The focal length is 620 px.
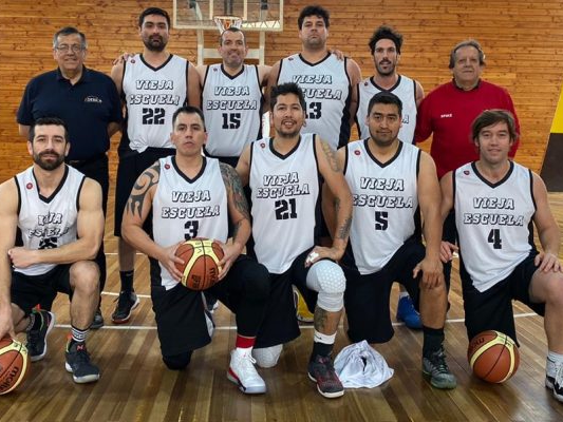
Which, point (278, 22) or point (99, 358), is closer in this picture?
point (99, 358)

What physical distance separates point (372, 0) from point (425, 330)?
1053cm

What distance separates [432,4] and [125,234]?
1094 centimetres

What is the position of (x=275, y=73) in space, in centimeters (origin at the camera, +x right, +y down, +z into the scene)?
(-4, -93, 420)

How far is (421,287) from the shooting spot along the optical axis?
3.18 meters

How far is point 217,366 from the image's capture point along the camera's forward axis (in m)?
3.34

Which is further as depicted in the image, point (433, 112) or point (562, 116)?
point (562, 116)

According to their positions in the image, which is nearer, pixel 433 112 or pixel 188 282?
pixel 188 282

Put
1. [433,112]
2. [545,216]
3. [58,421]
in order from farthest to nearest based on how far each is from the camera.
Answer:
1. [433,112]
2. [545,216]
3. [58,421]

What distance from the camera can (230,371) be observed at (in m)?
3.10

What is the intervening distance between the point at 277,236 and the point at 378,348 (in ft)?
3.14

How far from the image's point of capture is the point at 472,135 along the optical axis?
3.26 meters

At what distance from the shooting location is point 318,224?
11.4ft

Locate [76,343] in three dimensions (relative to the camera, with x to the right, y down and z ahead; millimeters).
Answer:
(-1047, 677, 3171)

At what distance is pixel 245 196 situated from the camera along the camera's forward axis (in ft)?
11.2

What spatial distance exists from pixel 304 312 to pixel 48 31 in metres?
10.4

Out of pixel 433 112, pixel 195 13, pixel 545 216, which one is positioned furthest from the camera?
pixel 195 13

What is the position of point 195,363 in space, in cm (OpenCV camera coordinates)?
(-47, 83, 338)

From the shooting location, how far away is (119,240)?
4332 mm

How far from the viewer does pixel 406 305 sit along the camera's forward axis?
425 cm

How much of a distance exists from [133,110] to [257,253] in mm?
1413

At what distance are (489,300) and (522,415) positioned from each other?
606 mm

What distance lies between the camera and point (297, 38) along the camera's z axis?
12655mm
